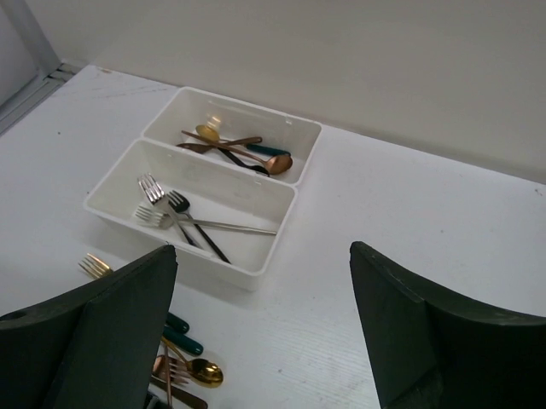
What is the separation between the fingertips and the gold spoon seen at (279,164) in centimeters?
=> 44.4 cm
